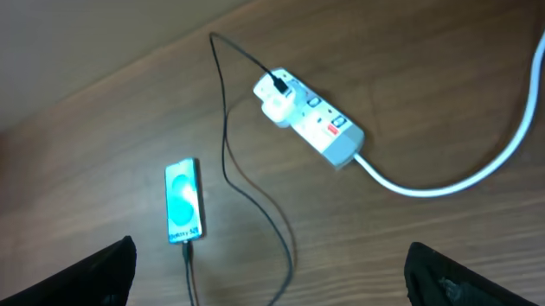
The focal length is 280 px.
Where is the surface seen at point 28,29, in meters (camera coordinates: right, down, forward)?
(-0.505, -0.256, 0.573)

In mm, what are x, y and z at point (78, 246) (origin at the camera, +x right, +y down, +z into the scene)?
(-398, 192, 568)

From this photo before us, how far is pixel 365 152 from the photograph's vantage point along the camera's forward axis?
0.41 metres

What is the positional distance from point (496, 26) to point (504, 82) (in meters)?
0.09

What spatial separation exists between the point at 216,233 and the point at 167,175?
0.514ft

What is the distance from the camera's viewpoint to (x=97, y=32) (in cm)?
60.7

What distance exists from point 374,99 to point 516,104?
0.573 feet

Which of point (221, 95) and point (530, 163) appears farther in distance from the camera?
point (221, 95)

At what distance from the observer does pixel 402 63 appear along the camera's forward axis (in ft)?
1.42

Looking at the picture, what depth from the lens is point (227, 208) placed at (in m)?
0.47

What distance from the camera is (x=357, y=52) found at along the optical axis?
46.8 cm

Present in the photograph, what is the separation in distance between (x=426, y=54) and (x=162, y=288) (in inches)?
22.25

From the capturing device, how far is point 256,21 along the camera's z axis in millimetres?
576

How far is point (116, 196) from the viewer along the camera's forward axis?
0.57m

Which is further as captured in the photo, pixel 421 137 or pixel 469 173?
pixel 421 137

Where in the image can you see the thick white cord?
[488,170]

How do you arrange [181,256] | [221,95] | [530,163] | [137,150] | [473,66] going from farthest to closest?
[137,150], [221,95], [181,256], [473,66], [530,163]

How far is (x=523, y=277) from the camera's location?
0.31 meters
